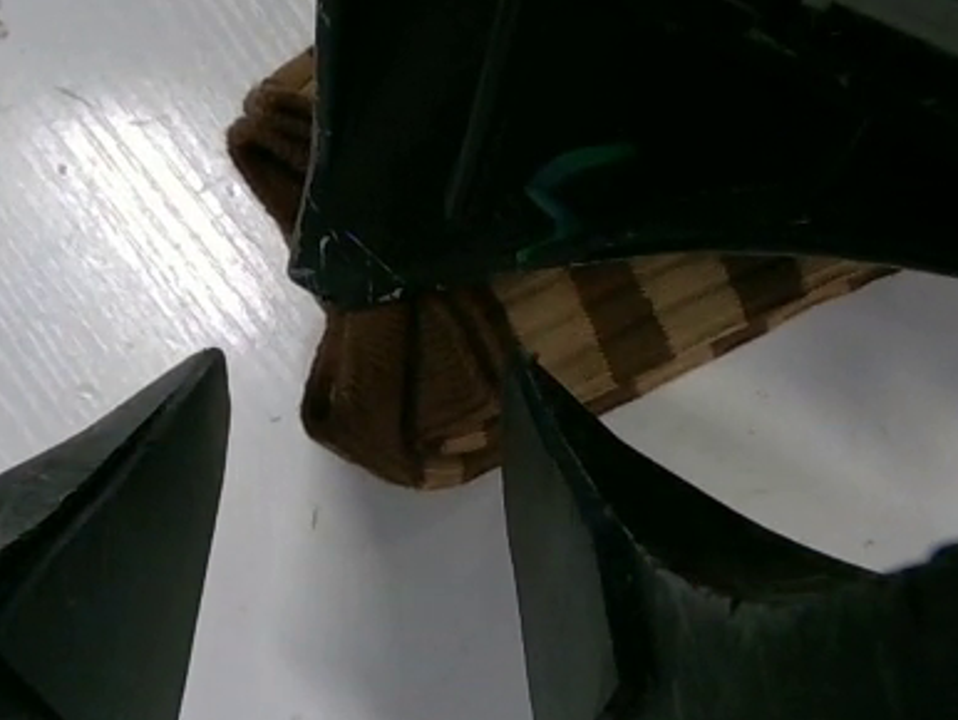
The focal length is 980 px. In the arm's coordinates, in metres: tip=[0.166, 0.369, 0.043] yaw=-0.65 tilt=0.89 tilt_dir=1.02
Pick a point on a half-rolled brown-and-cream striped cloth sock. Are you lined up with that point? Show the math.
Half-rolled brown-and-cream striped cloth sock: at (405, 376)
Where the gripper would land if lowered straight down: (374, 372)
Error right in the image ~ 0.005 m
Error up in the image ~ -0.001 m
Image right, in the arm's axes = (cos(yaw), sin(yaw)) = (cos(-0.65), sin(-0.65)) = (0.796, -0.605)
Image up, in the arm's axes = (-sin(yaw), cos(yaw)) = (0.605, 0.796)
Move = error right * image right + error up * image up = 0.005 * (0.796, -0.605) + (-0.001) * (0.605, 0.796) = (0.003, -0.004) m
Target = tip + move = (0.166, 0.369) + (0.003, -0.004) = (0.169, 0.365) m
Length of the move = sqrt(0.003**2 + (-0.004)**2) = 0.005 m
Lined up (within 0.02 m)? 0.005 < 0.02, so yes
